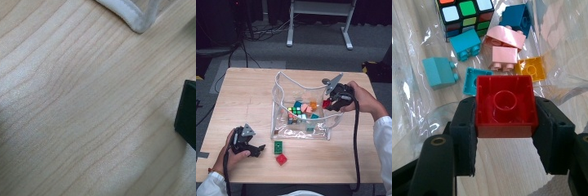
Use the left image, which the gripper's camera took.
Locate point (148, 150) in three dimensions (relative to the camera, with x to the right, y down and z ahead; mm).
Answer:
(22, 23, 97)

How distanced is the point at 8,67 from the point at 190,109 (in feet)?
0.275

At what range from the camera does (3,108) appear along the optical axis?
9.2 cm

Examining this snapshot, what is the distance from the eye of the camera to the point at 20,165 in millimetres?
85

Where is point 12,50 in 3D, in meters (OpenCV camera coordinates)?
(-0.045, -0.025, 0.104)

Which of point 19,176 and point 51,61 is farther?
point 51,61

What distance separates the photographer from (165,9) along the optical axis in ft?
0.430

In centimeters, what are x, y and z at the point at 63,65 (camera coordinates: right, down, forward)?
(-1.8, -1.7, 10.6)

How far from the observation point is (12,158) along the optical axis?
0.279 feet

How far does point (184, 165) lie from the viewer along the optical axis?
0.318 ft

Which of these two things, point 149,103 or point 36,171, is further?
point 149,103

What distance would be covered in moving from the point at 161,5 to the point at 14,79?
97 mm

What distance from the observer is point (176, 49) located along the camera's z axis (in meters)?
0.121

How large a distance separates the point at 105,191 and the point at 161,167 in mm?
27

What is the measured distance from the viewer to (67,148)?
0.091 meters

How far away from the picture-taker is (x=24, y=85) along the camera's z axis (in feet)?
0.322

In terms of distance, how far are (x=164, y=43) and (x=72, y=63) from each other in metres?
0.053

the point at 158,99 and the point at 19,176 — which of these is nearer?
the point at 19,176

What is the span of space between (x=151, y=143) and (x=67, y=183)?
0.135ft

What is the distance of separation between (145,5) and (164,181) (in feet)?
0.317

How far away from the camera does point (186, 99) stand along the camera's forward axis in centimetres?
8.6
